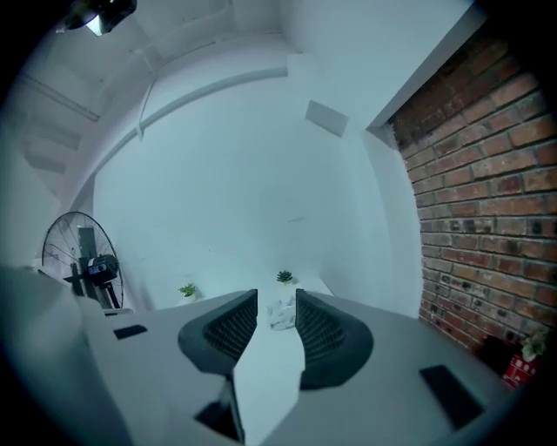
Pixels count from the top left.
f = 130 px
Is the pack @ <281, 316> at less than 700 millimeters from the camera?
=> yes
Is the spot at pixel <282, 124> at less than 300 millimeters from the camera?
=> no
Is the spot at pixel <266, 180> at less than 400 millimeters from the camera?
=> no
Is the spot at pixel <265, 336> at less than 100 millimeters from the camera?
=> no
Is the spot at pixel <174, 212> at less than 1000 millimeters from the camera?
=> yes
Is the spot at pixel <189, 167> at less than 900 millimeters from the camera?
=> yes
